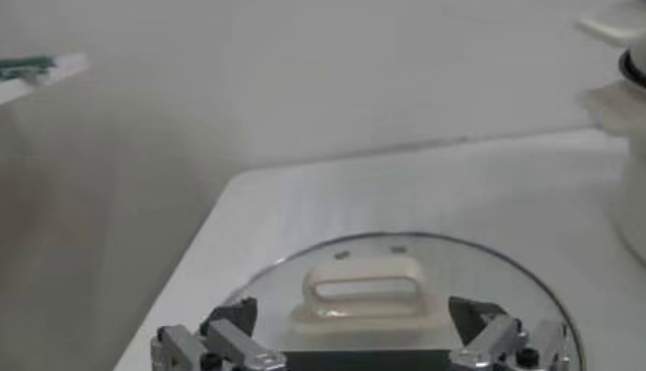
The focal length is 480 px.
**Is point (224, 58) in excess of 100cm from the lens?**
no

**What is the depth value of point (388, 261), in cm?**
32.4cm

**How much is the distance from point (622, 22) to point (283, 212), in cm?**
38.0cm

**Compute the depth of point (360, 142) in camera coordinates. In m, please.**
0.665m

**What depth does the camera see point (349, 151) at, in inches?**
26.5in

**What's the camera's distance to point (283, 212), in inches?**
22.2in

